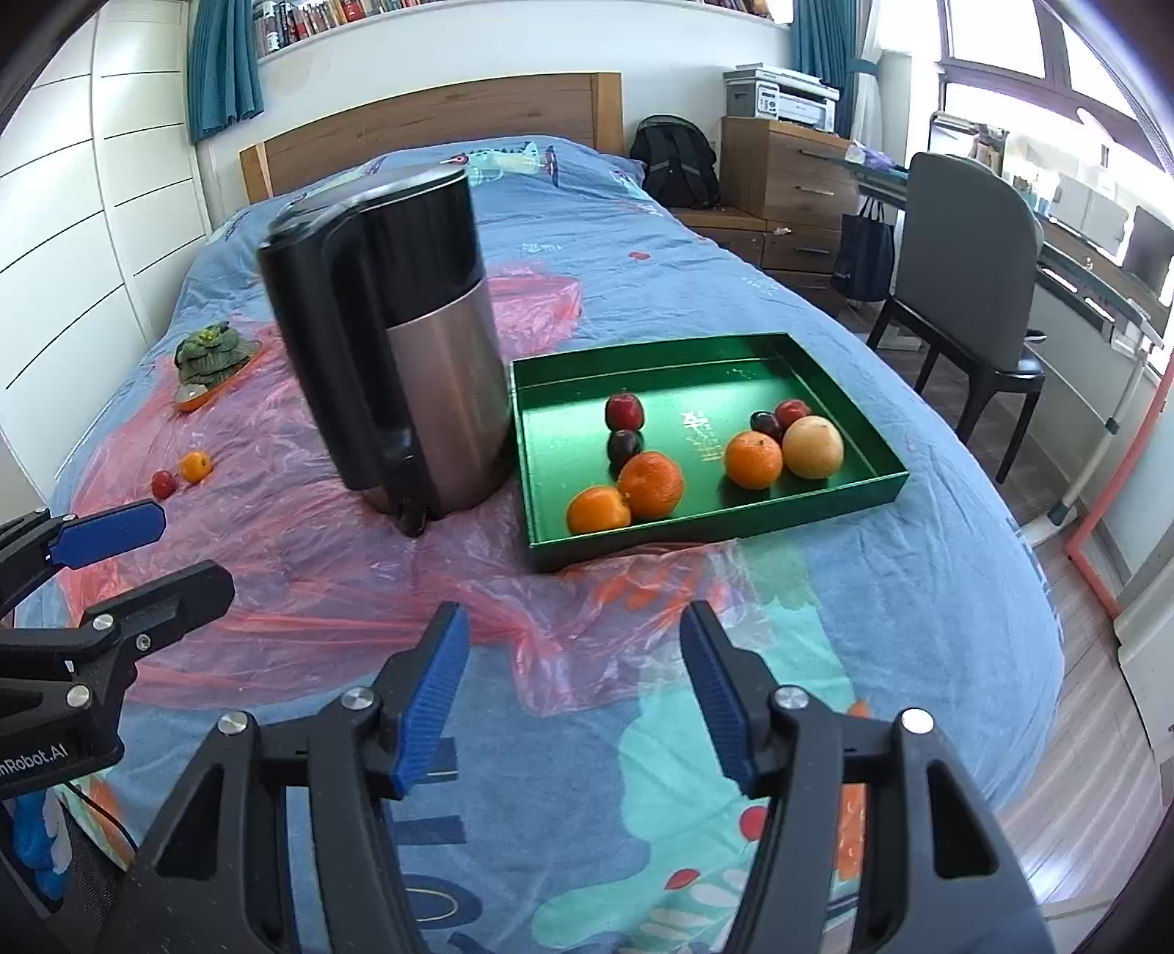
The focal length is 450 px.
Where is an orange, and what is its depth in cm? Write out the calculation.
Location: (650, 481)
Endpoints: (626, 500), (680, 469)
Size in the image = sqrt((680 - 626)**2 + (500 - 469)**2) = 62 px
Real size ~ 4.2 cm
Depth = focal length * real size / size in the image = 450 * 4.2 / 62 = 30.5 cm
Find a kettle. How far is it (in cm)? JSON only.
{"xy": [373, 273], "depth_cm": 20.0}
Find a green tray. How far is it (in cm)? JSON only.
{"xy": [698, 389], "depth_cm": 41.7}
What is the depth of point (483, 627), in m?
0.251
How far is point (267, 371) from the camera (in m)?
0.503
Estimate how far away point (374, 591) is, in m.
0.274
